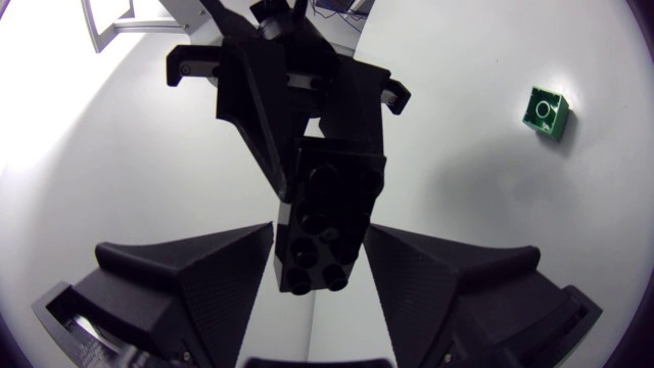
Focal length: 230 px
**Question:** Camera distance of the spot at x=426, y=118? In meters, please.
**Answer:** Maybe 0.293 meters.

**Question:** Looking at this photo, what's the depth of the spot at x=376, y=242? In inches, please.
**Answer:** 3.9 inches or so.

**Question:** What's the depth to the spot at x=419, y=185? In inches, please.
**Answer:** Depth: 11.1 inches.

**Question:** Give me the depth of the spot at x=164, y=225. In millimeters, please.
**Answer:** 602 millimeters from the camera.

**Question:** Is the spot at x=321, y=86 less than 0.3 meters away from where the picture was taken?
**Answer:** yes

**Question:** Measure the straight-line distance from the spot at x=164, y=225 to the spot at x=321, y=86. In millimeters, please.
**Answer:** roughly 709 millimeters

